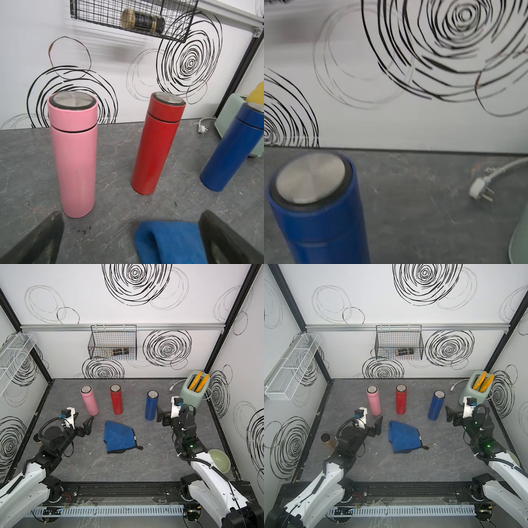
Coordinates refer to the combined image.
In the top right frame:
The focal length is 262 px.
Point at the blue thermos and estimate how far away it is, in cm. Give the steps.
Location: (331, 249)
Edge pixels: (294, 260), (368, 247)
Size in the image = √((368 - 294)² + (260 - 247)²) = 75 px
True size ≈ 5.7 cm
Distance = focal length × true size / size in the image = 262 × 5.7 / 75 = 19.9 cm
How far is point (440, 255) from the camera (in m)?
0.370
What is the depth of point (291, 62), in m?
0.547
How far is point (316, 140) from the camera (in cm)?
64.8
